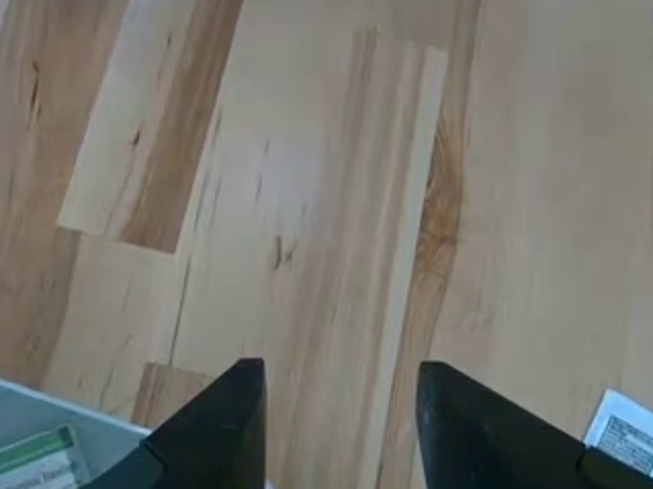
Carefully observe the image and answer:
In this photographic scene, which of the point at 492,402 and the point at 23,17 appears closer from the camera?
the point at 492,402

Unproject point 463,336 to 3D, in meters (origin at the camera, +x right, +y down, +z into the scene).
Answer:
(0.051, 0.035, 0.249)

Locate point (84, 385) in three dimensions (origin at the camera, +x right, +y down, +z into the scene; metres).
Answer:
(-0.083, 0.049, 0.221)

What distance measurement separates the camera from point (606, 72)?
29.4 cm

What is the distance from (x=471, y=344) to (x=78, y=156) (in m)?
0.162

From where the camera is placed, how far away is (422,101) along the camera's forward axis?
0.275m

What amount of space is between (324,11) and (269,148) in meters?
0.066

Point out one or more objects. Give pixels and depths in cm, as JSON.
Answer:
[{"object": "small printed sachet", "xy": [631, 442], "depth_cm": 24.7}]

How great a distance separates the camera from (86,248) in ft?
0.769

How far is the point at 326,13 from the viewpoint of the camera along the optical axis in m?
0.279

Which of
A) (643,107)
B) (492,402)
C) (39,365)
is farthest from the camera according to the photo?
(643,107)

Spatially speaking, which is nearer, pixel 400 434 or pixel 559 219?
pixel 400 434

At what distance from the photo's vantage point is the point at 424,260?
0.837 feet

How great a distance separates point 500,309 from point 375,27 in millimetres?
126

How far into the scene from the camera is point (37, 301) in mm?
226

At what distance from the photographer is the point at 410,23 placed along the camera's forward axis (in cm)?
28.4

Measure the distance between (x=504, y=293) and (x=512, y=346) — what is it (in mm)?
20

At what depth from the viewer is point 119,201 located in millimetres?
241
